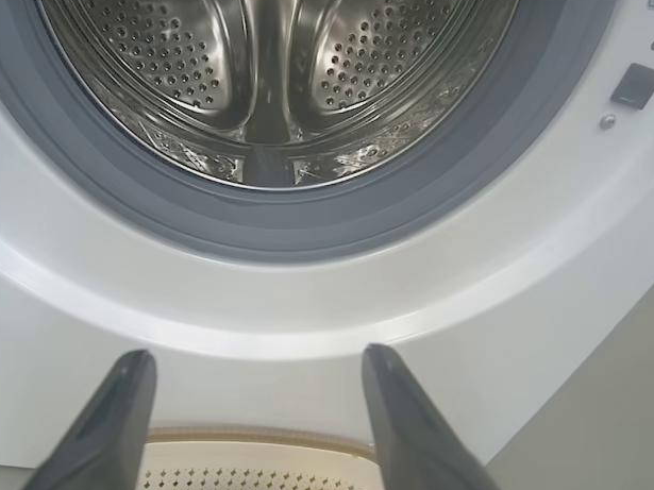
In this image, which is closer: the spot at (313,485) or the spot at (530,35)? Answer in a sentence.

I'd say the spot at (530,35).

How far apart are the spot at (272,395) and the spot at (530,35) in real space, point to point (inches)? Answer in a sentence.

The distance is about 12.0 in.

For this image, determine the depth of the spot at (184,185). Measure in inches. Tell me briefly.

About 13.3 in from the camera.

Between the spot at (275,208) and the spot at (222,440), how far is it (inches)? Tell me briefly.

approx 8.2 in

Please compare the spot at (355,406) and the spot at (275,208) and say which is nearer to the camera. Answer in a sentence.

The spot at (275,208) is closer to the camera.

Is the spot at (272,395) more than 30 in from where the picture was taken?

No

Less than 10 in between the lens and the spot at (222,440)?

No

